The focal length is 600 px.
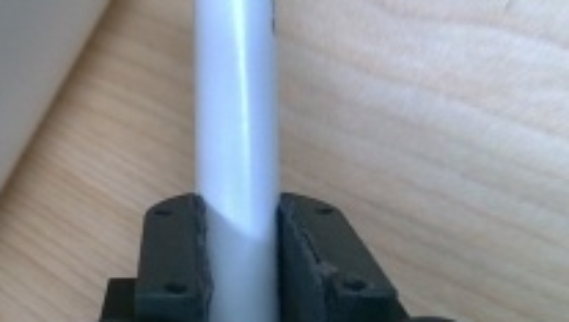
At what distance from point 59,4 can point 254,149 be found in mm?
54

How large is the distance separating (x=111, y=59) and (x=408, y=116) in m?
0.07

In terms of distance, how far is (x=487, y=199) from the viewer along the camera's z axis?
13.5 cm

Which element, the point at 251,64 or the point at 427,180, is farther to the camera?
the point at 427,180

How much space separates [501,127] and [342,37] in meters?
0.04

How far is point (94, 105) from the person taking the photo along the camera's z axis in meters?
0.14

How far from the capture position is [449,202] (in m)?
0.14

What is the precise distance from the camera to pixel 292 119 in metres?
0.14

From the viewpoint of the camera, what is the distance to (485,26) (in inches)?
5.66

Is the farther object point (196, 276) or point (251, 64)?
point (251, 64)

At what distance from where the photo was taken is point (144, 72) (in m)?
0.14

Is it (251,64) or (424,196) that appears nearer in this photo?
(251,64)

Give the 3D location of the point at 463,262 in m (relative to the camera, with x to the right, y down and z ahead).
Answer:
(0.037, 0.022, 0.133)

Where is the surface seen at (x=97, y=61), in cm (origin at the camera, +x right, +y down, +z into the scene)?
(-4.6, -2.5, 14.5)

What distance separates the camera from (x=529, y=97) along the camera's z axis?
140 millimetres

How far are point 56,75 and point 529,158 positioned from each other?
4.08 inches

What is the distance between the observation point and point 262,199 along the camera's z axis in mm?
95

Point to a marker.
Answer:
(237, 119)
